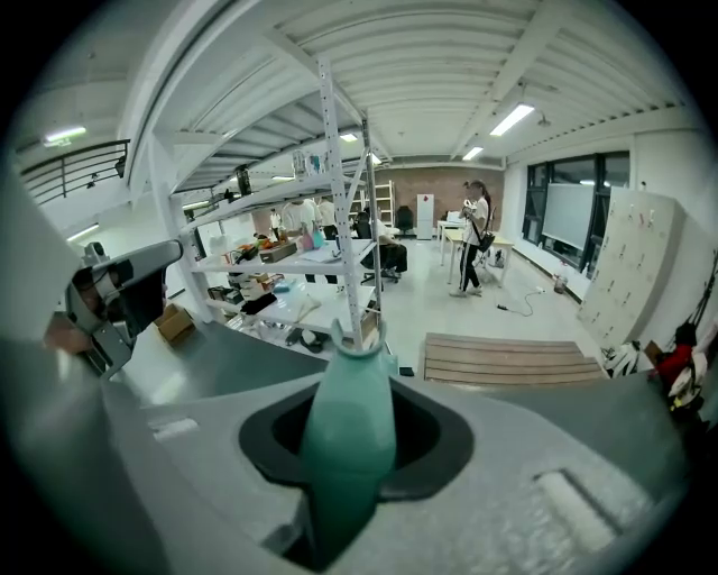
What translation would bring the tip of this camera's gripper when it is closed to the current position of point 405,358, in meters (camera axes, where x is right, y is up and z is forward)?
(0.432, -0.602, 1.388)

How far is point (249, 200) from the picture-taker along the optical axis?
0.767 m

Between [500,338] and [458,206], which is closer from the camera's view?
[500,338]

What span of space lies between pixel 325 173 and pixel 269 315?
1.081 meters

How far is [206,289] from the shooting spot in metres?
1.614

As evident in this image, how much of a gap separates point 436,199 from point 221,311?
595.5cm

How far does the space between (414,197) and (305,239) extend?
5.046 meters

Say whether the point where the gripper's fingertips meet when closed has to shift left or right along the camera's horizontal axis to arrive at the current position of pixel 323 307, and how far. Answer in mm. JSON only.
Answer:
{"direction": "left", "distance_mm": 271}

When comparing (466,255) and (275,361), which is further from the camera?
(466,255)

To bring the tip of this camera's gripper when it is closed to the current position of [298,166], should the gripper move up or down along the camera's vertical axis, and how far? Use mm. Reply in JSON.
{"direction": "up", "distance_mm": 605}

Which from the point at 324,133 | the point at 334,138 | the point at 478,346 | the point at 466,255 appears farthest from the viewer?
the point at 466,255

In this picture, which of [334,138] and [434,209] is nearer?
[334,138]

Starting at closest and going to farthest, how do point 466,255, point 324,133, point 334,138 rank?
point 334,138, point 324,133, point 466,255

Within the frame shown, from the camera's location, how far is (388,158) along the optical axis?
425.9 cm

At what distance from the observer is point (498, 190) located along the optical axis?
3886 mm

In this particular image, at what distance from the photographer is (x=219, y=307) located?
1.477 meters

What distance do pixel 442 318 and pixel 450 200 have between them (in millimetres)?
4454

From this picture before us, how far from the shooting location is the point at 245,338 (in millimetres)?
1444

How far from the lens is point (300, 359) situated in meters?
1.217

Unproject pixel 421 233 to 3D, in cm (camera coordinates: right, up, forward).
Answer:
(202.9, 184.5, 530.4)

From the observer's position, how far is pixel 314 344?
4.782ft

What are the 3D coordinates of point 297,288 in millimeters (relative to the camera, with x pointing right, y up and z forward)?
(-603, 6, 1594)

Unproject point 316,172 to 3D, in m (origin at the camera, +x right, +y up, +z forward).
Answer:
(-0.187, 0.506, 0.644)

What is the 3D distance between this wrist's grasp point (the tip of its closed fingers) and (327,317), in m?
1.084

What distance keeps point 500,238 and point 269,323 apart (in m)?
3.629

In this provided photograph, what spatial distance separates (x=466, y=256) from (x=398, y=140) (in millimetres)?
3292

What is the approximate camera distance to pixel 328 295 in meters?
1.412
